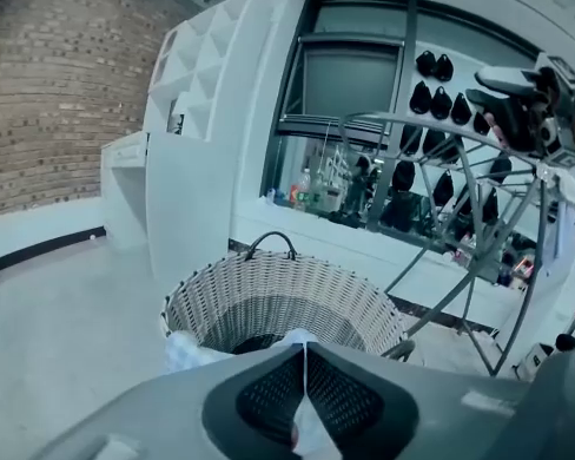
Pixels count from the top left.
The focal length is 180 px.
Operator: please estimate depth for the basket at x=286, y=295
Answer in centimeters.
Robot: 51.1 centimeters
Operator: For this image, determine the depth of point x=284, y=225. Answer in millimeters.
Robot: 1200 millimeters
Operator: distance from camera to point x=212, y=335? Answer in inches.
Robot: 14.0 inches
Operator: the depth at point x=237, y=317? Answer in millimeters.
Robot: 443 millimeters
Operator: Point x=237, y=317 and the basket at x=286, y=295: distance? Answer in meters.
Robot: 0.157 meters
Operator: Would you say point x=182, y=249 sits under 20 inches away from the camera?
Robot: no
